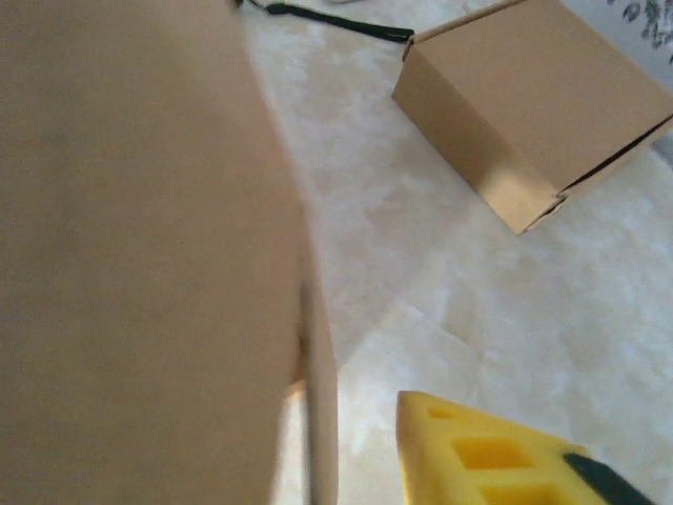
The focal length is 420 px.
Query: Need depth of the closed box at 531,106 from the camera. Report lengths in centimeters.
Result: about 27.7 cm
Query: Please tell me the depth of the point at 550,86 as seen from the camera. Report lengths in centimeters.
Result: about 28.9 cm
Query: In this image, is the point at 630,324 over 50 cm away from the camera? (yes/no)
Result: no
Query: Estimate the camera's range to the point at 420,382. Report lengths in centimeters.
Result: about 23.9 cm
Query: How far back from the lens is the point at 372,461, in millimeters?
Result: about 218 mm
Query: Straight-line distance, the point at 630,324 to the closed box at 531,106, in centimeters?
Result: about 16.1 cm
